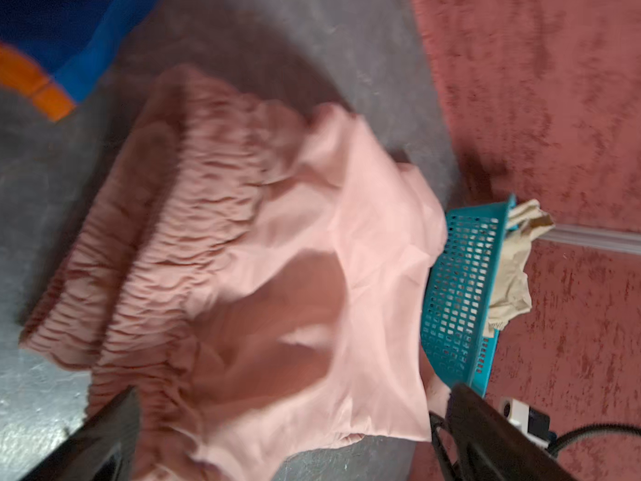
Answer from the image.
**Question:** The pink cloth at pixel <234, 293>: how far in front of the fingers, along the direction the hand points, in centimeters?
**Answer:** approximately 6.1 centimeters

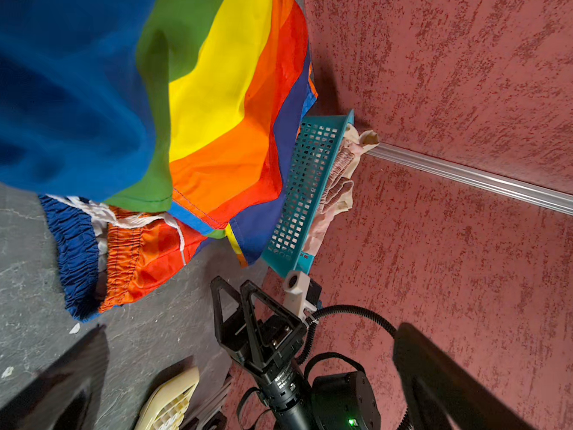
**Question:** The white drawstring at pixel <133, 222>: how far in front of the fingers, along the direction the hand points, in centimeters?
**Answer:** approximately 12.9 centimeters

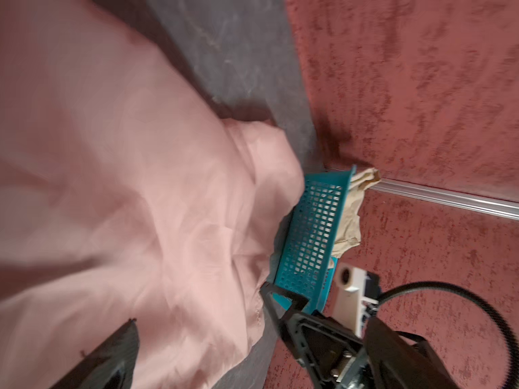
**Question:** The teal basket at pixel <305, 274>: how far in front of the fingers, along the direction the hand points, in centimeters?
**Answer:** approximately 30.1 centimeters

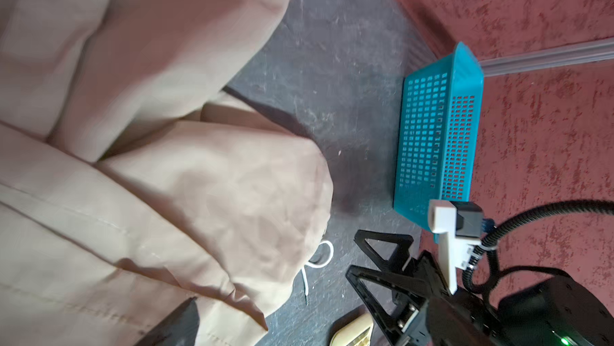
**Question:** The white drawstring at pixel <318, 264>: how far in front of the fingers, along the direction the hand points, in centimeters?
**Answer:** approximately 20.5 centimeters

